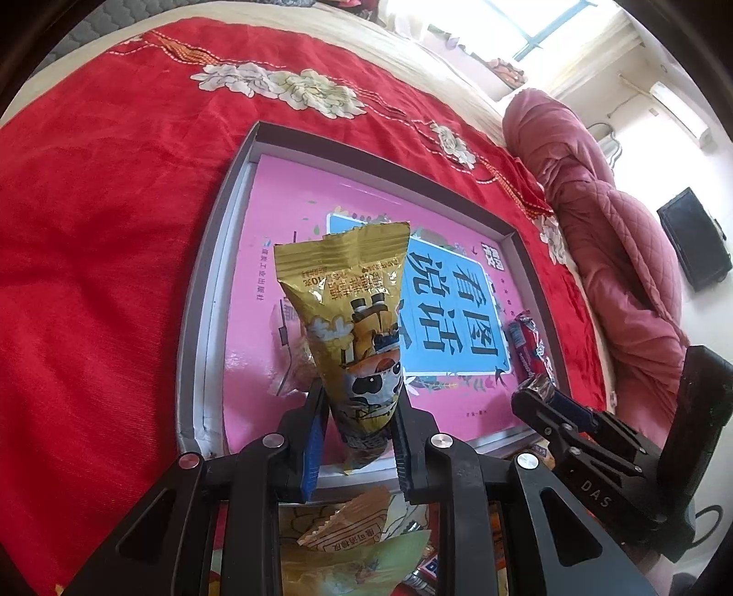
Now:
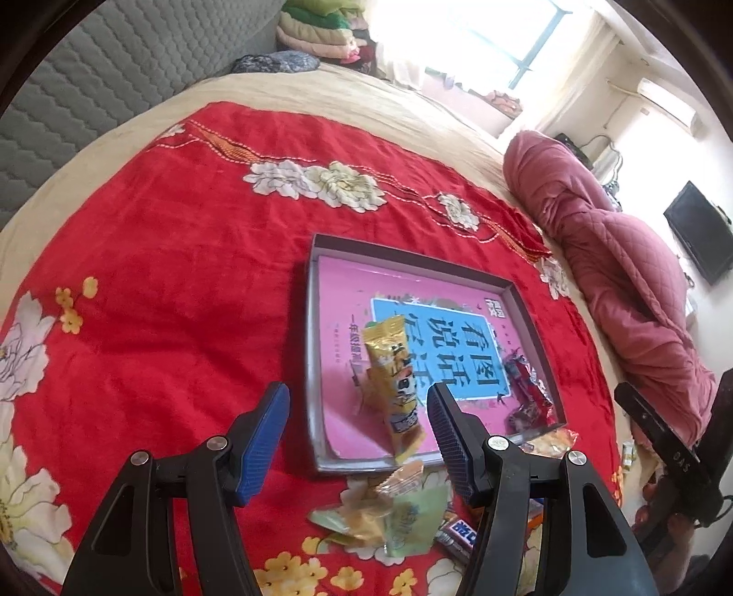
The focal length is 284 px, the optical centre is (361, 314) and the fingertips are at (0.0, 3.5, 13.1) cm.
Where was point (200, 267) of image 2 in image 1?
[95, 166]
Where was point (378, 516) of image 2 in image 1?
[309, 571]
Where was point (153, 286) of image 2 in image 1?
[37, 194]
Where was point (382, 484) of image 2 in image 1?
[315, 532]
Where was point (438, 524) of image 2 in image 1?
[408, 571]
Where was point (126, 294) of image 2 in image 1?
[10, 209]
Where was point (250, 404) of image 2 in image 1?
[109, 360]
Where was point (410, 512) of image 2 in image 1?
[363, 569]
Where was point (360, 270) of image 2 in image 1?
[317, 177]
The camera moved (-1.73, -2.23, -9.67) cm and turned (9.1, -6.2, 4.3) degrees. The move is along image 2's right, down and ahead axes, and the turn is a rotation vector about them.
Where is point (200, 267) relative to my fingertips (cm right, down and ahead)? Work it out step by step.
Match in image 1: (95, 166)
Lens distortion: too large to triangulate
Estimated depth ~ 23.0 cm
Right of the camera ~ -14.8 cm
Down from the camera ~ -4.3 cm
Offset = (right, down, depth) - fingertips = (-14.8, -4.3, 23.0) - (0.0, 3.5, 13.1) = (-14.8, -7.8, 9.9) cm
Between the fingers? no
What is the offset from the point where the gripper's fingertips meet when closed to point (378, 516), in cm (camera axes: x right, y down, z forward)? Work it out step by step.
Match in image 1: (309, 571)
Lens distortion: too large to triangulate
Estimated depth ~ 15.6 cm
Right of the camera ~ 1.2 cm
Down from the camera ~ 13.6 cm
Offset = (right, down, depth) - fingertips = (1.2, 13.6, 15.6) - (0.0, 3.5, 13.1) = (1.2, 10.1, 2.5) cm
Between the fingers? no
